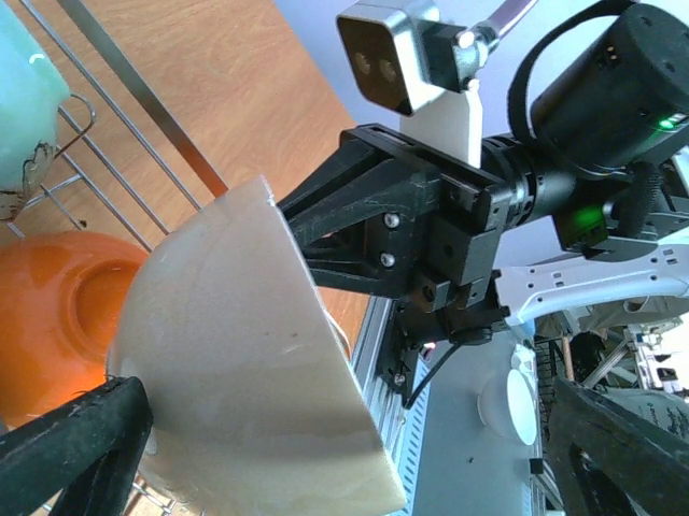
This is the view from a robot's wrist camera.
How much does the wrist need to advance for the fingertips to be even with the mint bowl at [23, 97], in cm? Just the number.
11.7
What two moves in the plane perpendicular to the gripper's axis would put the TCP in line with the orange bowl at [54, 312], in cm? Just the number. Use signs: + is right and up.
-13.8, -3.9
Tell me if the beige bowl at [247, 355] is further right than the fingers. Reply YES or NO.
NO
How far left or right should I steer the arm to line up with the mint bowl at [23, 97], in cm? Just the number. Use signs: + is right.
-13.8
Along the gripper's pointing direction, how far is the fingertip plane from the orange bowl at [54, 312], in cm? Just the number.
9.3
